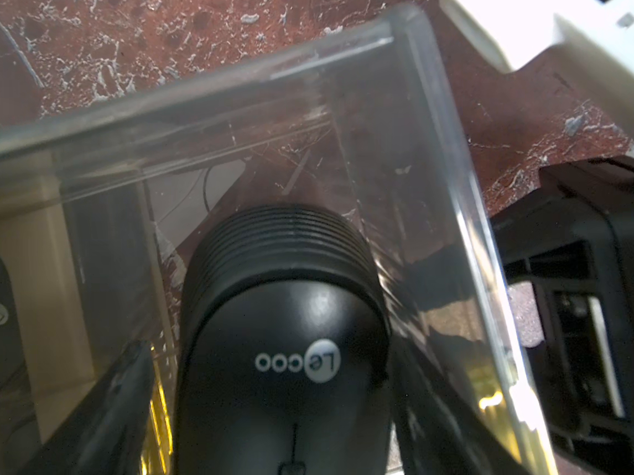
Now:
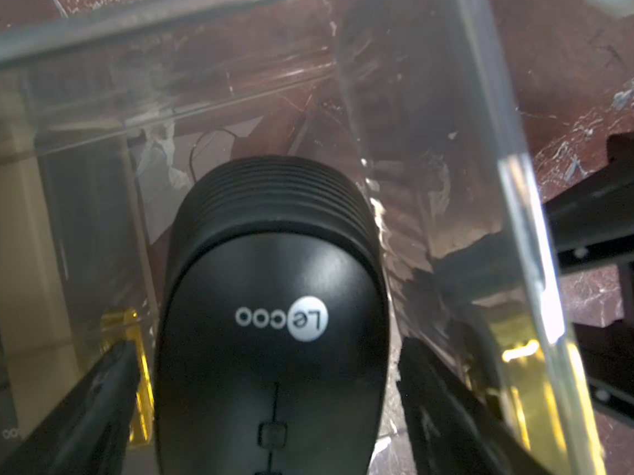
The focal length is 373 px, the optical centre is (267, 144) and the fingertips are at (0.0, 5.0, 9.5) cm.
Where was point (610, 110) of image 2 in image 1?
[562, 136]
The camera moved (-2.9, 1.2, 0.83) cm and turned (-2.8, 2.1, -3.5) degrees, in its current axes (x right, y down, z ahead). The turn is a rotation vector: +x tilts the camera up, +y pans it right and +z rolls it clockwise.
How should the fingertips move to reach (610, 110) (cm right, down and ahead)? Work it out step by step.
Match in image 1: (562, 136)
Lens distortion: small
Corrected for the turn = (562, 136) rotated by (2.8, -2.1, 3.5) degrees = (541, 135)
Shift in x = 541 − 610 = -69 px
Pixels from centre = 541 − 267 = 274 px
Depth = (focal length × move right − pixels from centre × move ahead) / shift = (373 × (-2.9) − 274 × 0.83) / (-69) = (-1081.7 − 227.42) / (-69) = -1309.12 / (-69) = 19.0 cm
Right of the camera = (x − centre x) × depth / focal length = (610 − 267) × 19.0 / 373 = 17.5 cm
Down from the camera = (y − centre y) × depth / focal length = (110 − 144) × 19.0 / 373 = -1.7 cm
Offset = (right, down, depth) − fingertips = (17.5, -1.7, 19.0) − (0.0, 5.0, 9.5) = (17.5, -6.7, 9.5) cm
Would the fingertips close on that exact spot? no
